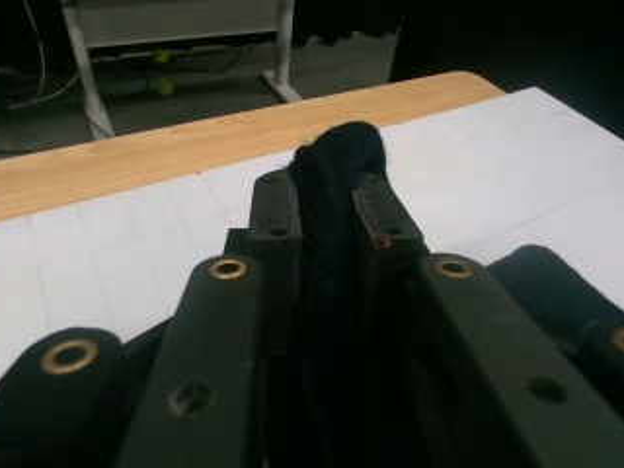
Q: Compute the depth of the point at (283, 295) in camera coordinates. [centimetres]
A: 8.5cm
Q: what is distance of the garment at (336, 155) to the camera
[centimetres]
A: 10.8cm
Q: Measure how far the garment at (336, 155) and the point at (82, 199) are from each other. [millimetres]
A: 275mm
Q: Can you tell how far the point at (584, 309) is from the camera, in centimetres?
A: 23.6cm
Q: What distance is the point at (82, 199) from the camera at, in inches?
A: 12.4in
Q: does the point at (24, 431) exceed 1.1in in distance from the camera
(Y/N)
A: Y
